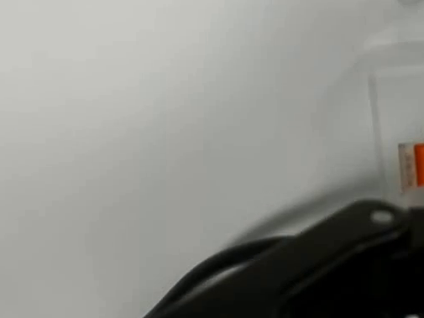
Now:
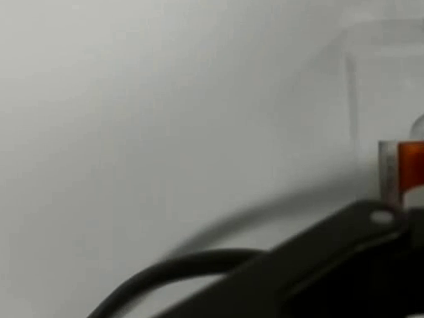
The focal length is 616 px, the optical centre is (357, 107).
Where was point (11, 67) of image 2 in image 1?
[89, 97]
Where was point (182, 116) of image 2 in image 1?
[231, 130]
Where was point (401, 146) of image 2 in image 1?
[417, 147]
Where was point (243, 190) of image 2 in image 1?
[284, 191]
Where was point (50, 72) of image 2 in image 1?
[121, 100]
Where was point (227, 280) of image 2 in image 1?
on the gripper
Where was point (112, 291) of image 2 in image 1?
[178, 284]
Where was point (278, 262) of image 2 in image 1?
on the gripper
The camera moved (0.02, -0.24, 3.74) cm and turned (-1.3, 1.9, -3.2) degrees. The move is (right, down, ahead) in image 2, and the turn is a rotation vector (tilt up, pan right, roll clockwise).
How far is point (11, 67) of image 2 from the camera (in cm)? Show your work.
Same point in image 1: (89, 97)
Lens distortion: small
Corrected for the turn = (89, 97) rotated by (1.3, -1.9, 3.2) degrees = (65, 67)
Parallax in x = 65 − 11 = 54 px
Pixels from centre = 65 − 357 = -292 px
Depth = (focal length × move right − pixels from centre × move ahead) / parallax = (616 × 0.02 − (-292) × 3.74) / 54 = (12.32 − (-1092.08)) / 54 = 1104.4 / 54 = 20.5 cm
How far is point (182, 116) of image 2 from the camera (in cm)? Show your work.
Same point in image 1: (231, 130)
Lens distortion: small
Corrected for the turn = (231, 130) rotated by (1.3, -1.9, 3.2) degrees = (209, 108)
Parallax in x = 209 − 182 = 27 px
Pixels from centre = 209 − 357 = -148 px
Depth = (focal length × move right − pixels from centre × move ahead) / parallax = (616 × 0.02 − (-148) × 3.74) / 27 = (12.32 − (-553.52)) / 27 = 565.84 / 27 = 21.0 cm
